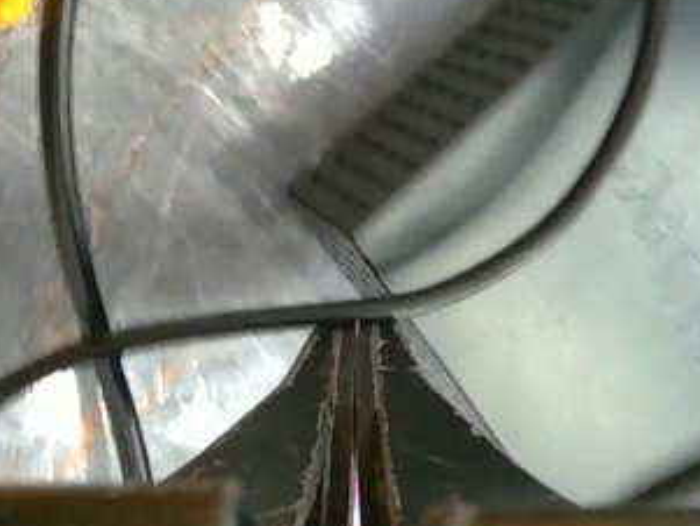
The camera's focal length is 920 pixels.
distance camera to the spot at pixel (394, 306): 14.4 cm
distance the spot at pixel (159, 178) to the spot at pixel (10, 399): 4.2 cm
depth margin the spot at pixel (675, 340) over the spot at pixel (177, 22): 4.9 cm
range the spot at pixel (675, 340) to the spot at pixel (394, 306): 7.2 cm
the spot at pixel (561, 1) depth estimate: 15.1 cm
the spot at pixel (605, 254) distance from lens: 16.5 cm
the spot at pixel (10, 399) depth estimate: 14.6 cm
distance from camera to the spot at pixel (159, 178): 14.4 cm
